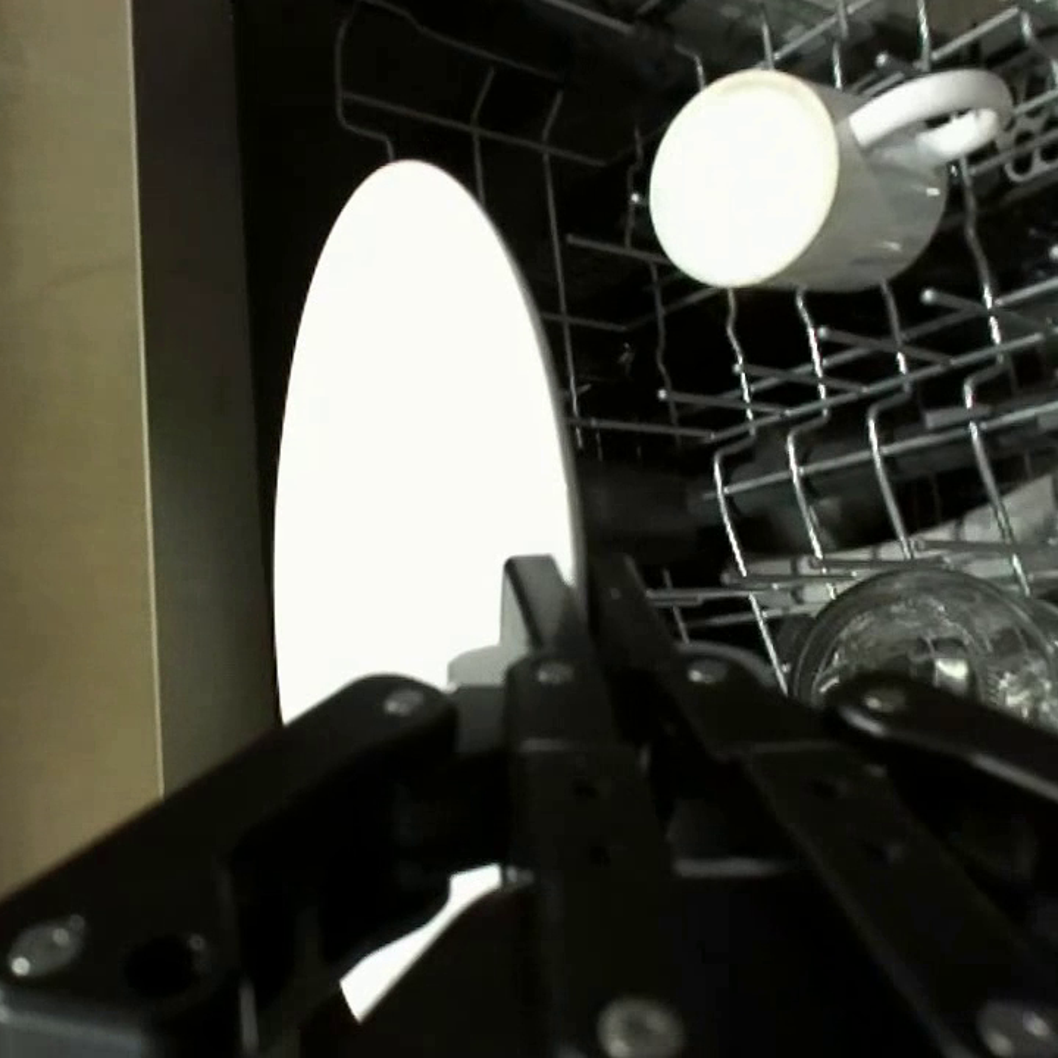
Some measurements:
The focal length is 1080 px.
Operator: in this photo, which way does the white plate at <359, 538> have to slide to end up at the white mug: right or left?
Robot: Right.
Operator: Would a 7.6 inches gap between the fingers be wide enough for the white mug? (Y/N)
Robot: Y.
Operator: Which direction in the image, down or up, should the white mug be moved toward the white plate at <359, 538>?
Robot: Down.
